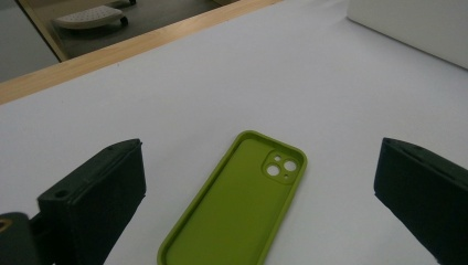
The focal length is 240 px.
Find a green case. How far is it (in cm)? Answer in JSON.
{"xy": [223, 232], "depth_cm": 20.4}
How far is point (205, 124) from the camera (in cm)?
28.6
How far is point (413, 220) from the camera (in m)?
0.073
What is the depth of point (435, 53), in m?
0.342
